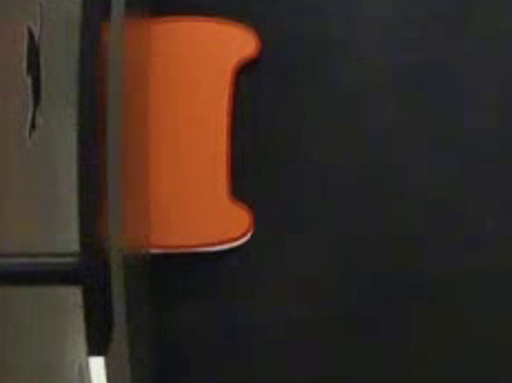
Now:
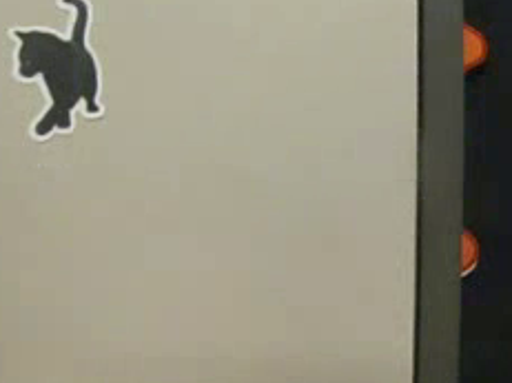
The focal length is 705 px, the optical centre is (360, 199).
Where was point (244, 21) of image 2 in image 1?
out of view
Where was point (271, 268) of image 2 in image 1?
out of view
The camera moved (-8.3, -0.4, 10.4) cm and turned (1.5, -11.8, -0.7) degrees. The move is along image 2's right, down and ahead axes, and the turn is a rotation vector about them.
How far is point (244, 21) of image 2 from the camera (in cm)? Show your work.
Same point in image 1: out of view, so can't triangulate
Depth by eye ≈ 23.9 cm
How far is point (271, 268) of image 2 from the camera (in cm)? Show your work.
Same point in image 1: out of view, so can't triangulate
Depth by eye ≈ 24.5 cm
